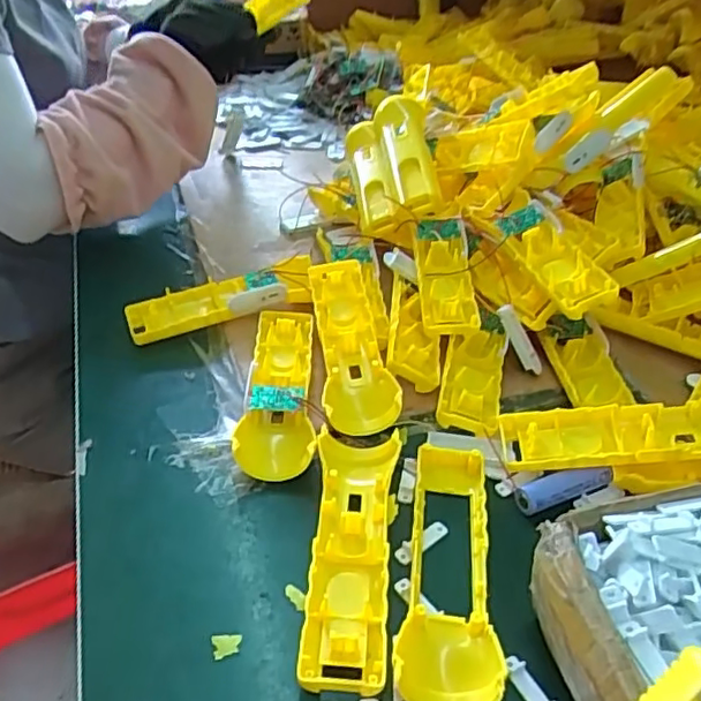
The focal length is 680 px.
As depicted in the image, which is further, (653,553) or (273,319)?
(273,319)

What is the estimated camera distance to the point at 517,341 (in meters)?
0.524

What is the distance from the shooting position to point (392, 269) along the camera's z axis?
0.568m

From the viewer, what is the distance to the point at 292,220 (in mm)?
721

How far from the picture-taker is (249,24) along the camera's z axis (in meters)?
0.740

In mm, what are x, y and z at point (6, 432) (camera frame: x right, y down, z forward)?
(-398, 95, 786)

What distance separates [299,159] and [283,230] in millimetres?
210

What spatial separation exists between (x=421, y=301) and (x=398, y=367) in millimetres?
68

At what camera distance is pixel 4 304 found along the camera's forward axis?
74.0 centimetres

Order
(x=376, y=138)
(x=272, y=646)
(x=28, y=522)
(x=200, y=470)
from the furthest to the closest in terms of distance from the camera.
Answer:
(x=28, y=522) > (x=376, y=138) > (x=200, y=470) > (x=272, y=646)

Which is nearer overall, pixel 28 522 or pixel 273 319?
pixel 273 319

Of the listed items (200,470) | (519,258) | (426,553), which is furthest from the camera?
(519,258)

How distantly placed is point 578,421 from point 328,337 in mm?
189

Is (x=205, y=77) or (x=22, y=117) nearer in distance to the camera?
(x=22, y=117)

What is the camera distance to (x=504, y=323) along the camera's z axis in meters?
0.525

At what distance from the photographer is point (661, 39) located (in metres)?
1.032

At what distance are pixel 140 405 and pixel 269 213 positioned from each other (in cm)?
31.3

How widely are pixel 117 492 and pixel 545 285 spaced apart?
1.107ft

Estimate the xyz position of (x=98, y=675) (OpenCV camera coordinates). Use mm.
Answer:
(-124, 160, 335)

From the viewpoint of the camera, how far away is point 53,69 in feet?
2.253

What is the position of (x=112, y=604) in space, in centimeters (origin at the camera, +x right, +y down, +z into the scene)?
(-12.9, 13.7, 36.7)

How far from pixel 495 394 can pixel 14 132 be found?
45.1 cm

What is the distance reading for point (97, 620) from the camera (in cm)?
35.8
